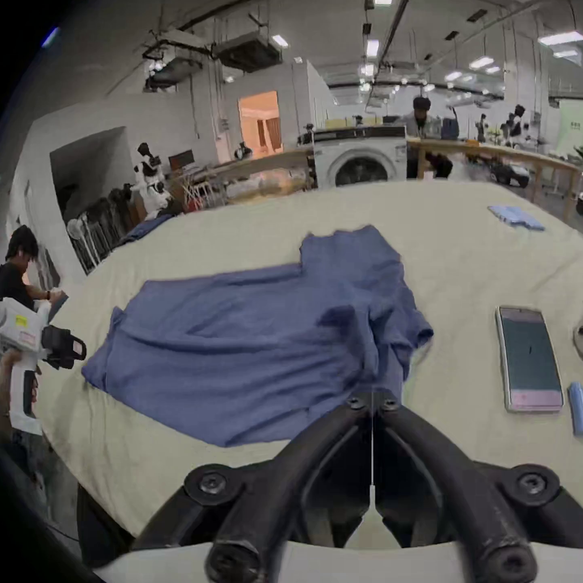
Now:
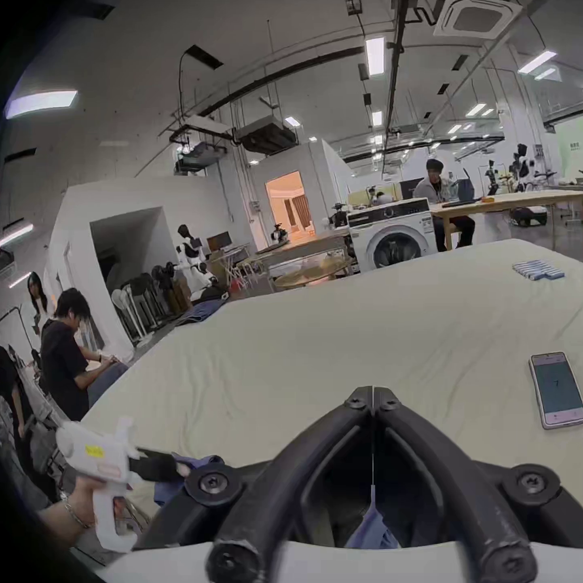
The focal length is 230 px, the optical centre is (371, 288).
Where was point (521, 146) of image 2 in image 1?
[519, 108]
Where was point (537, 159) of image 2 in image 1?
[532, 125]
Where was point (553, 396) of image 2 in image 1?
[523, 367]
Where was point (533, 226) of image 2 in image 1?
[512, 186]
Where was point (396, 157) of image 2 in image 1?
[384, 91]
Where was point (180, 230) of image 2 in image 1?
[140, 148]
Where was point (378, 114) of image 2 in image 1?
[375, 45]
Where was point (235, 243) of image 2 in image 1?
[198, 162]
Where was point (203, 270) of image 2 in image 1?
[160, 190]
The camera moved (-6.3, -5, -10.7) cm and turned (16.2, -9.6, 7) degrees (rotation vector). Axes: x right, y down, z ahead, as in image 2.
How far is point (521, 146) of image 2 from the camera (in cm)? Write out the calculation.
Match in image 1: (519, 108)
Lens distortion: too large to triangulate
Estimated depth ≈ 311.2 cm
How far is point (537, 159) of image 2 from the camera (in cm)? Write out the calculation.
Match in image 1: (532, 125)
Lens distortion: too large to triangulate
Estimated depth ≈ 460.8 cm
